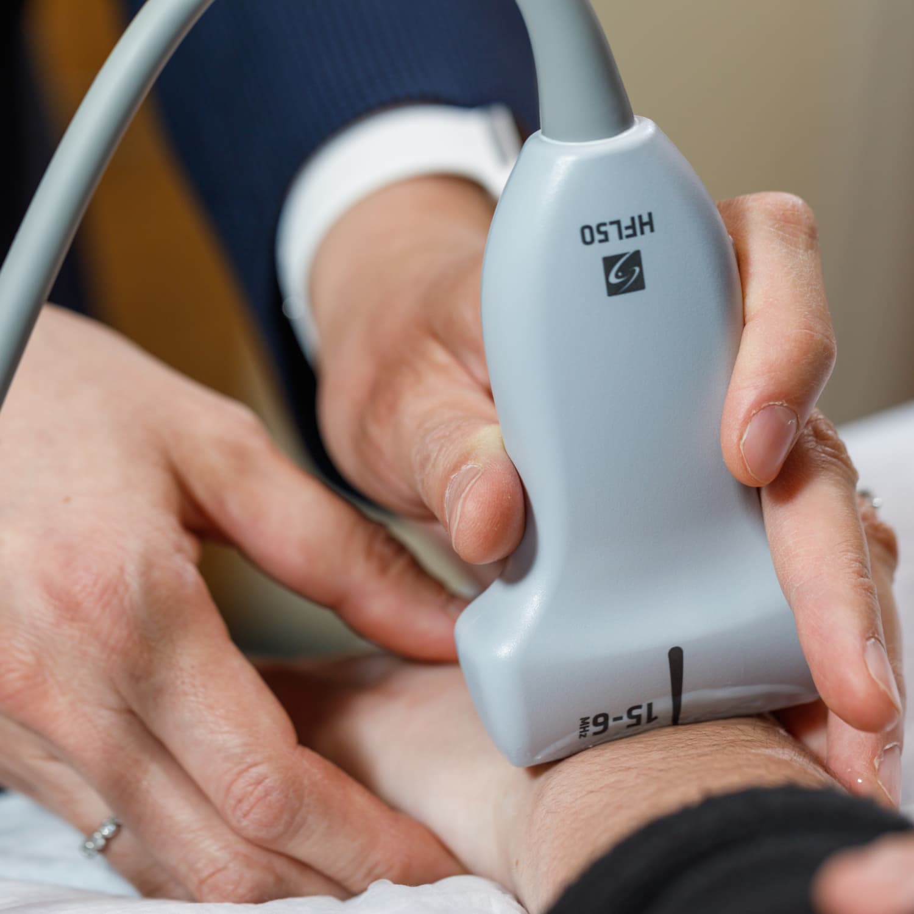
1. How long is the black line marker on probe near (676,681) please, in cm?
I make the black line marker on probe near (676,681) about 1.3 cm.
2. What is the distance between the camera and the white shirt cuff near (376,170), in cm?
The white shirt cuff near (376,170) sits about 45.8 cm away.
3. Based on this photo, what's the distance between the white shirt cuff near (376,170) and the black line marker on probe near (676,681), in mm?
It's about 200 mm.
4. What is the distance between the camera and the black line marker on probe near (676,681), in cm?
The depth is 30.6 cm.
